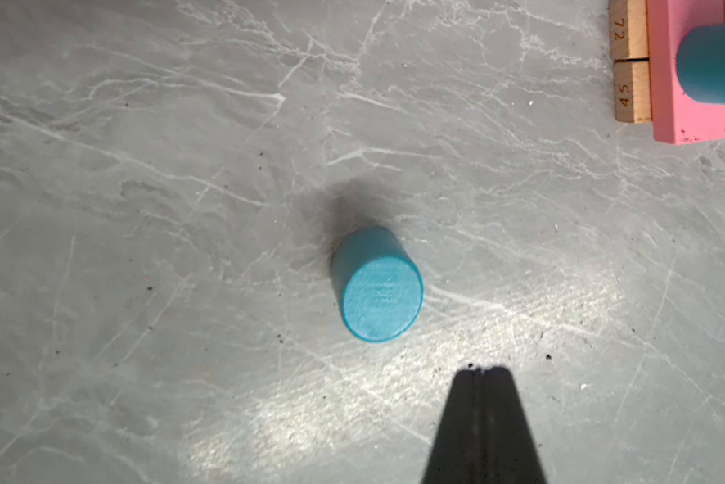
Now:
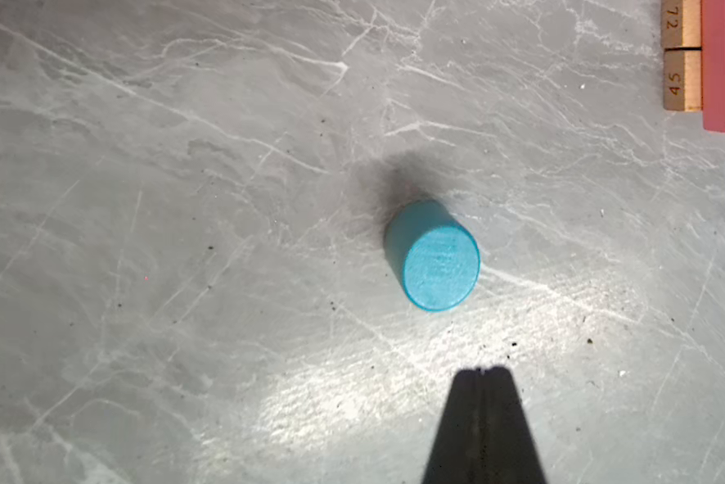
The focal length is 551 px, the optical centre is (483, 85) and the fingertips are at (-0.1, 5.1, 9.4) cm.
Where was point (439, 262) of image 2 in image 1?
[379, 293]
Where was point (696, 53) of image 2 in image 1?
[644, 64]
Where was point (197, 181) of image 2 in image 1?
[133, 222]
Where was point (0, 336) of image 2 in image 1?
out of view
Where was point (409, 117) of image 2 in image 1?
[351, 144]
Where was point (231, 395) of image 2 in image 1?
[179, 435]
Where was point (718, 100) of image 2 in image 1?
[666, 112]
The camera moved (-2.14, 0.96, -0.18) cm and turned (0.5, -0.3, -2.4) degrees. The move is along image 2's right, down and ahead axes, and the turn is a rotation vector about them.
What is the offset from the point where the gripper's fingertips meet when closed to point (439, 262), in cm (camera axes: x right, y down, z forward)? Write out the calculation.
Match in image 1: (379, 293)
Lens distortion: small
Without the rotation = (379, 293) rotated by (-0.5, 0.3, 2.4) degrees = (373, 294)
Parallax in x = 373 - 439 = -66 px
Pixels from centre = 373 - 483 = -110 px
Depth = (focal length * move right - pixels from centre * move ahead) / parallax = (551 * (-2.14) - (-110) * (-0.18)) / (-66) = (-1179.14 - 19.8) / (-66) = -1198.94 / (-66) = 18.2 cm
Right of the camera ≈ -1.5 cm
Down from the camera ≈ 5.4 cm
From the fingertips = (right, down, depth) - fingertips = (-1.5, 5.4, 18.2) - (-0.1, 5.1, 9.4) = (-1.4, 0.3, 8.8) cm
Would closing now pinch that exact spot? no
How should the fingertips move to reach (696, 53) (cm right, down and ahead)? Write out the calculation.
Match in image 1: (644, 64)
Lens distortion: small
Without the rotation = (644, 64) rotated by (-0.5, 0.3, 2.4) degrees = (648, 76)
Parallax in x = 648 - 696 = -48 px
Pixels from centre = 648 - 483 = 165 px
Depth = (focal length * move right - pixels from centre * move ahead) / parallax = (551 * (-2.14) - 165 * (-0.18)) / (-48) = (-1179.14 - (-29.7)) / (-48) = -1149.44 / (-48) = 23.9 cm
Right of the camera = (x - centre x) * depth / focal length = (696 - 483) * 23.9 / 551 = 9.2 cm
Down from the camera = (y - centre y) * depth / focal length = (53 - 85) * 23.9 / 551 = -1.4 cm
From the fingertips = (right, down, depth) - fingertips = (9.2, -1.4, 23.9) - (-0.1, 5.1, 9.4) = (9.3, -6.5, 14.5) cm
Would closing now pinch that exact spot? no
